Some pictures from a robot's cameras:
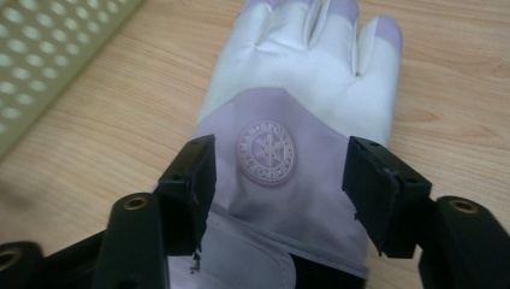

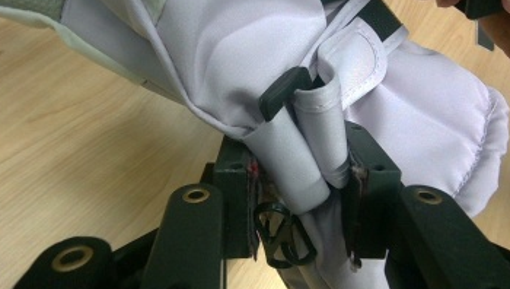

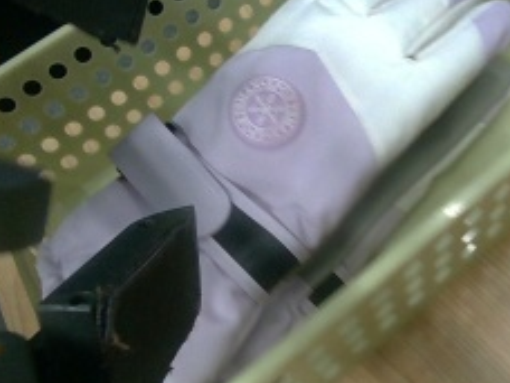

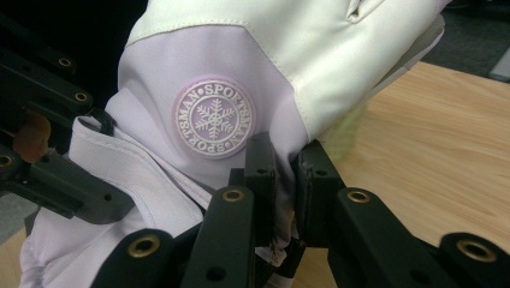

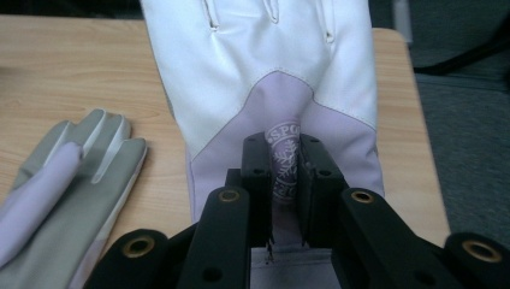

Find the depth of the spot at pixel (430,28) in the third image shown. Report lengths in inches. 8 inches
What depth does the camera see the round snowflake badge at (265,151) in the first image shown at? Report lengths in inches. 5 inches
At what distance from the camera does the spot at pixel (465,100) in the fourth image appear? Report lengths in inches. 13 inches
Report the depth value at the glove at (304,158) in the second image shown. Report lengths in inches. 3 inches
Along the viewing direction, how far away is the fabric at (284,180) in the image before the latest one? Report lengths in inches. 4 inches
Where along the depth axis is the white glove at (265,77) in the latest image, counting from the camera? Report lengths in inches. 4 inches
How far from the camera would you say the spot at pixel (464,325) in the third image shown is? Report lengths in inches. 8 inches
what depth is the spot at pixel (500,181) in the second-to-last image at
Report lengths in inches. 10 inches
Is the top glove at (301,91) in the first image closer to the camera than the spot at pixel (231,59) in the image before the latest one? no
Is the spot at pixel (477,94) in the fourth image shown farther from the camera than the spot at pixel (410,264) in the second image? yes
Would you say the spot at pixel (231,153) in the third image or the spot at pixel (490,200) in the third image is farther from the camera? the spot at pixel (231,153) in the third image
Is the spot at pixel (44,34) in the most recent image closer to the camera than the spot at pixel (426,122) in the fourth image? no
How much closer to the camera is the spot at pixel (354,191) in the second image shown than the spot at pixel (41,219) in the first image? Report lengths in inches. 4 inches
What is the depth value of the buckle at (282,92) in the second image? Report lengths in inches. 3 inches
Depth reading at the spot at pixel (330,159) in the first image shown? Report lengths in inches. 4 inches
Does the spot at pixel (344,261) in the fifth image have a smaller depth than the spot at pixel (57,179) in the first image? yes
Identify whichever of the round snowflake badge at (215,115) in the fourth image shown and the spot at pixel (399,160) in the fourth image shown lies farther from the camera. the spot at pixel (399,160) in the fourth image shown
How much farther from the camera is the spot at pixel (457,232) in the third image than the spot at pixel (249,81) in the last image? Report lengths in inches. 2 inches
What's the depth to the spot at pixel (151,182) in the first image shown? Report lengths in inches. 8 inches
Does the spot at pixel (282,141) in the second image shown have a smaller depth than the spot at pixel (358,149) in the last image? yes
